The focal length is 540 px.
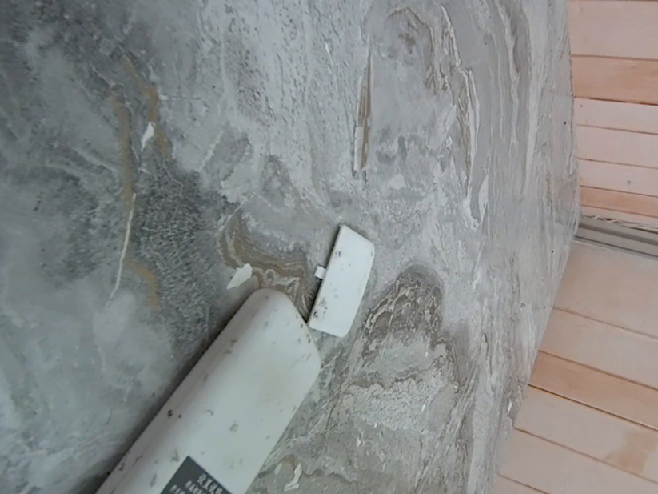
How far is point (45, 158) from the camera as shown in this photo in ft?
0.519

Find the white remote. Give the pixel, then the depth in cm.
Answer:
(207, 450), 20.0 cm

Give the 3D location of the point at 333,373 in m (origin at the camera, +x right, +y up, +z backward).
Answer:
(0.004, -0.064, -0.291)

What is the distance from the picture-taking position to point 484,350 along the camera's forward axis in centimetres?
51.3

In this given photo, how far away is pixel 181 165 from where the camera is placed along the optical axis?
0.190 meters

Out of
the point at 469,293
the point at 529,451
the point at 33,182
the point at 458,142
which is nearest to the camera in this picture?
the point at 33,182

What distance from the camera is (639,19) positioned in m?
0.493

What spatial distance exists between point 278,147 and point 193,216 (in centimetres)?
4.5

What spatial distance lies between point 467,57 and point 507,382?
413 mm

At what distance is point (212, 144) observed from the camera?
0.198m

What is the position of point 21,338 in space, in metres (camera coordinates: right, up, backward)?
(-0.078, -0.023, -0.162)

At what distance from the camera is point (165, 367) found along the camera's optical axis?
0.203 metres

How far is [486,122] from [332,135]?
0.612ft

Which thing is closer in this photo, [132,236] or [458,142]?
[132,236]

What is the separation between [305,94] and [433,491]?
0.380 metres

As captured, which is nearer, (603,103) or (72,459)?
(72,459)

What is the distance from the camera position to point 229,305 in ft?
0.724

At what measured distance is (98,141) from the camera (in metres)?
0.168
